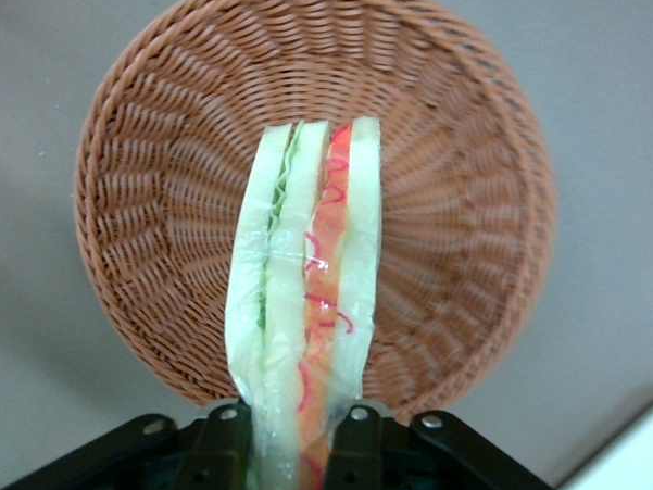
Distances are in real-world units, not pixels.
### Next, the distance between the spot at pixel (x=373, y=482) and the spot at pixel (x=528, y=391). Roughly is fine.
12 inches.

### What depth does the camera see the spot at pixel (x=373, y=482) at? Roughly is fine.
3 inches.

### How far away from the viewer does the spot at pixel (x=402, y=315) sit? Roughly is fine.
12 inches.

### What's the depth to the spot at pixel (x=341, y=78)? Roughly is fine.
11 inches.

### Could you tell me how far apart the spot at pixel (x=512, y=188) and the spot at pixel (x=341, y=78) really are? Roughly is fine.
5 inches.

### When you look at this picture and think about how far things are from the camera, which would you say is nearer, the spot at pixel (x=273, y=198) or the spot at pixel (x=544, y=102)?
The spot at pixel (x=273, y=198).

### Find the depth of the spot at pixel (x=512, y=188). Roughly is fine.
10 inches.

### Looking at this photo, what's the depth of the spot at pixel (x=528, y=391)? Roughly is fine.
13 inches.

